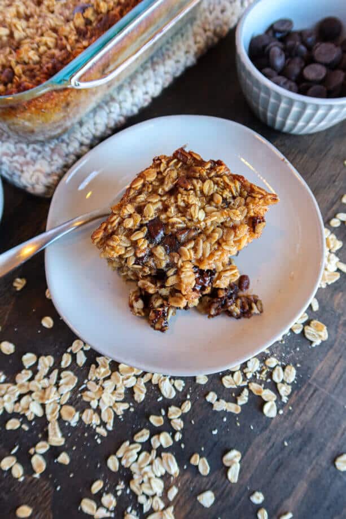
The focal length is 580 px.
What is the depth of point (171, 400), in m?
0.33
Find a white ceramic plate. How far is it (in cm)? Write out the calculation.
Position in the image: (262, 260)
Endpoints: (46, 273), (321, 228)
Size in the image = sqrt((321 - 46)**2 + (273 - 228)**2) = 279 px
Physical size ~ 16.0 cm
Distance = focal length * physical size / size in the image = 580 * 16.0 / 279 = 33.3 cm
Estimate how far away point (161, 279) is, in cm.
31.3
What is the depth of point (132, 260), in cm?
30.3
